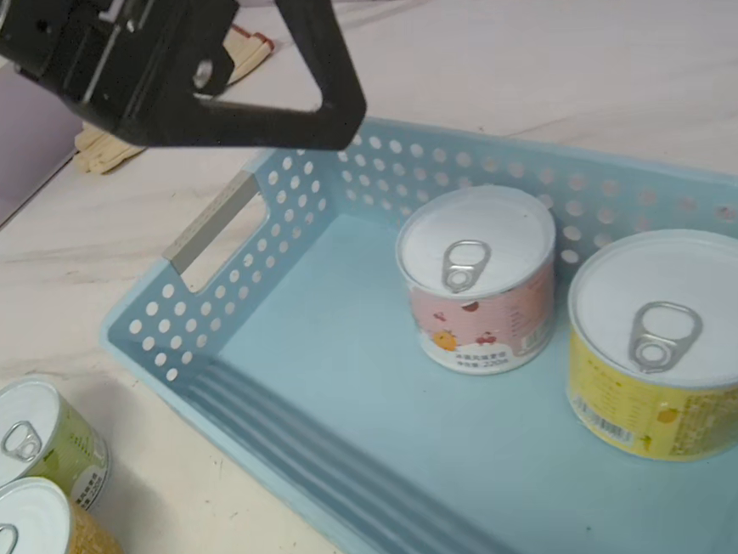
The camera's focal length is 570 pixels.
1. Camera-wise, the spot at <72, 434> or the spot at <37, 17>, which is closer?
The spot at <37, 17>.
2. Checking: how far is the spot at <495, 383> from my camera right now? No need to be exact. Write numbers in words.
Thirty-four centimetres.
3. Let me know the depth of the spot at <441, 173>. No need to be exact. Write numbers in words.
Thirty-seven centimetres.
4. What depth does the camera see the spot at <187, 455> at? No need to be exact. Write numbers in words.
Thirty-four centimetres.
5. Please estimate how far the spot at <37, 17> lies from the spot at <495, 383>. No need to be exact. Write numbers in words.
Twenty-eight centimetres.
